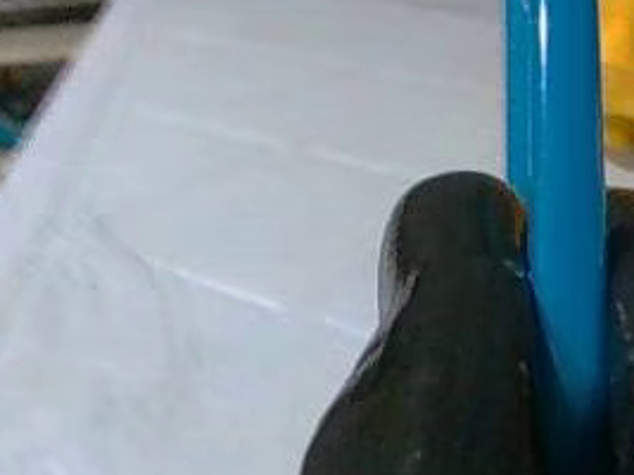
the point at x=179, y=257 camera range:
37.3 cm
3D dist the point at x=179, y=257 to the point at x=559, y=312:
30.6 cm
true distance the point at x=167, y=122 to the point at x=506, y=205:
42.9 cm
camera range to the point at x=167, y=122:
50.1 cm
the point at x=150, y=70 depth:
57.8 cm
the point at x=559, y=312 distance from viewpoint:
7.4 cm
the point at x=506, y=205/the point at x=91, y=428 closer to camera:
the point at x=506, y=205
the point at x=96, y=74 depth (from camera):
57.3 cm
